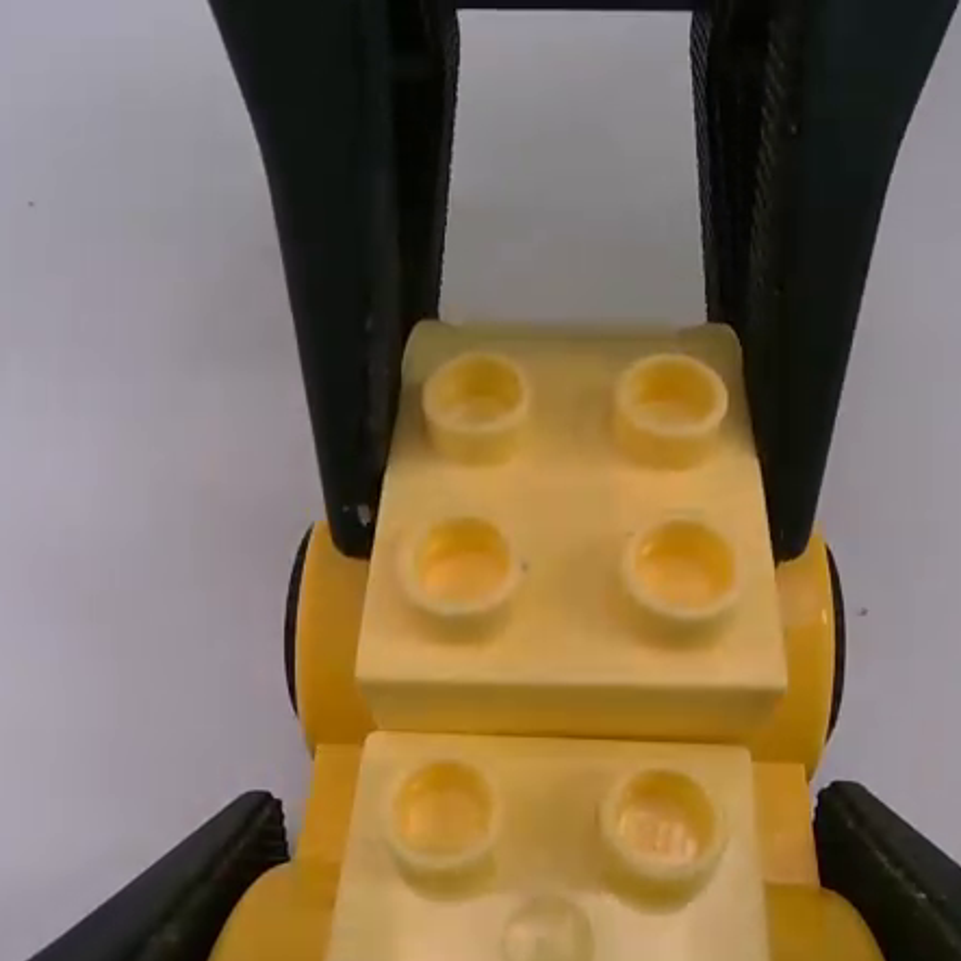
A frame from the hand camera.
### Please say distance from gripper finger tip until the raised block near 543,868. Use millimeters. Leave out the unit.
34

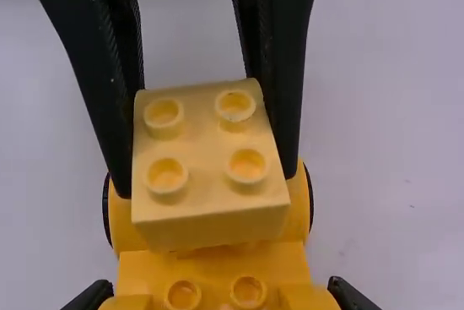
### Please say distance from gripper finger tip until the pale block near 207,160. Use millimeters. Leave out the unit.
44

